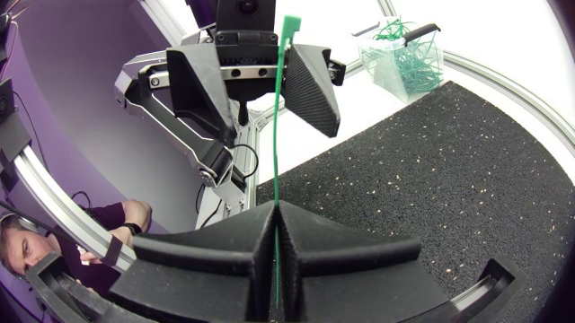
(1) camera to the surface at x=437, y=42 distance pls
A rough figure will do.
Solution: I'd estimate 31 centimetres.
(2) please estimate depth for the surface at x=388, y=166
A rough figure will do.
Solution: 33 centimetres.
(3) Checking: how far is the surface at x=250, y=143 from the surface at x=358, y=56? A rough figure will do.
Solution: The distance is about 53 centimetres.
